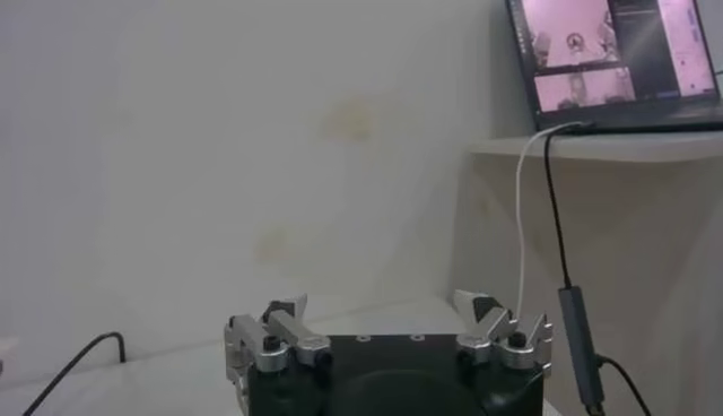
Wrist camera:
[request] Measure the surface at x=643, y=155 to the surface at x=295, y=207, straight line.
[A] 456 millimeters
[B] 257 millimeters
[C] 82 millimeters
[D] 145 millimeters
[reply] [A]
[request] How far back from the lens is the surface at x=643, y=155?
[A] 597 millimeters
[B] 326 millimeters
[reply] [B]
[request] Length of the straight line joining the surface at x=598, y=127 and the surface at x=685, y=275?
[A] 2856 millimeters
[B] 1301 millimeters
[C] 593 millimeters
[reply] [C]
